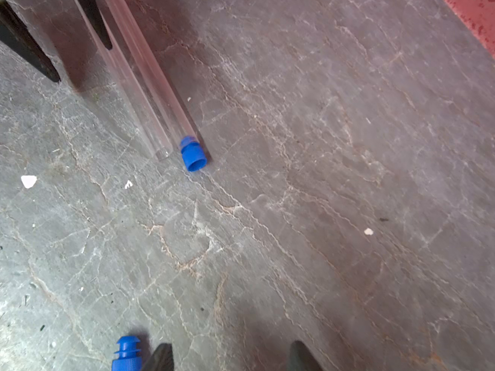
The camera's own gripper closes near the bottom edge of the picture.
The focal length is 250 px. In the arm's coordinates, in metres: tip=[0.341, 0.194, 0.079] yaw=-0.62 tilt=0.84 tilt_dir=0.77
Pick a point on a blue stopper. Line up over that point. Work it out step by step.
Blue stopper: at (124, 365)
Where the gripper would land: (208, 345)
Error right in the picture: about -0.045 m
Error up in the picture: about -0.008 m
Picture right, in the arm's axes = (cos(yaw), sin(yaw)) = (cos(-0.62), sin(-0.62)) = (0.814, -0.581)
Picture up, in the arm's axes = (-sin(yaw), cos(yaw)) = (0.581, 0.814)
Move = error right * picture right + error up * picture up = -0.045 * (0.814, -0.581) + (-0.008) * (0.581, 0.814) = (-0.041, 0.020) m
New position = tip + move = (0.341, 0.194) + (-0.041, 0.020) = (0.300, 0.214) m
Length of the move = sqrt((-0.041)^2 + 0.020^2) = 0.046 m
Lined up to begin with (within 0.02 m)? 0.046 >= 0.02, so no
